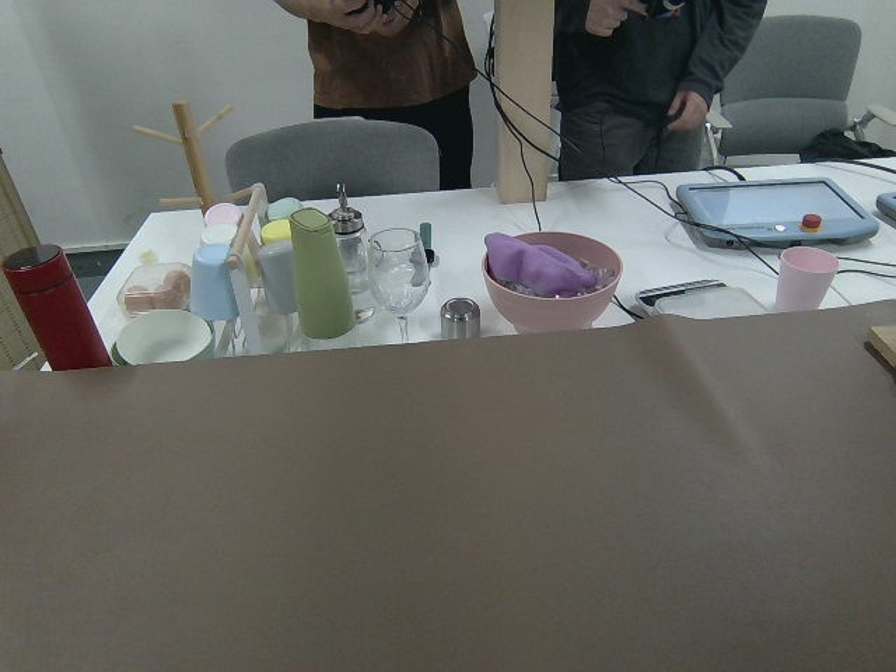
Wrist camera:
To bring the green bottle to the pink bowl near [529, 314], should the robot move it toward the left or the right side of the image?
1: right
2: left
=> 1
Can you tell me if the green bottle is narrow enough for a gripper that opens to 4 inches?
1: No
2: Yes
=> 2
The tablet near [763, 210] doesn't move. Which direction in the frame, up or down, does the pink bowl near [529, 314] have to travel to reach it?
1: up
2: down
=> 1
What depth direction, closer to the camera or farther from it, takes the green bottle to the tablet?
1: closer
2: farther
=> 2
